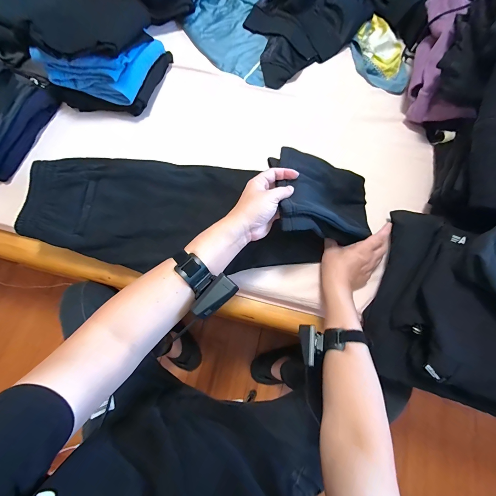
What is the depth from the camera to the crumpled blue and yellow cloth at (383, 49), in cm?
72.1
